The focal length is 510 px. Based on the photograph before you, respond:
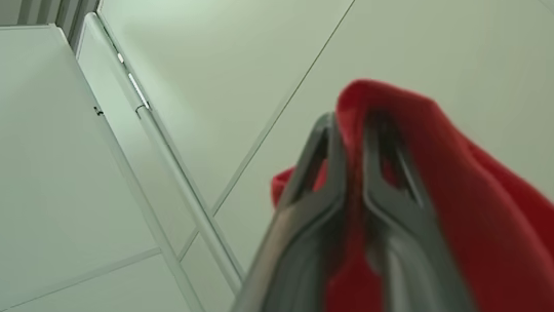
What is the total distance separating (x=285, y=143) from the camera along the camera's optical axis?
3.279 feet

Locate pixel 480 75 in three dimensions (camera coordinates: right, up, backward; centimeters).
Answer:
(28.1, 11.0, -66.8)

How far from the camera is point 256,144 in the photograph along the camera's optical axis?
106.7cm

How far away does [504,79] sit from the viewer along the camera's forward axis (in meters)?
0.643

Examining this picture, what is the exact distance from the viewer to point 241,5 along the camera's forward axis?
1022 mm

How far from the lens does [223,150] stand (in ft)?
3.776

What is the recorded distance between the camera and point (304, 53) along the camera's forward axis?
914mm

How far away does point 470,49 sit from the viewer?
0.672m

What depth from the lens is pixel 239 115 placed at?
109.0 centimetres

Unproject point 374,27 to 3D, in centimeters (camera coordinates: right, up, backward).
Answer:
(15.8, 20.8, -79.1)

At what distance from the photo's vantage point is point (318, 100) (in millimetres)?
915
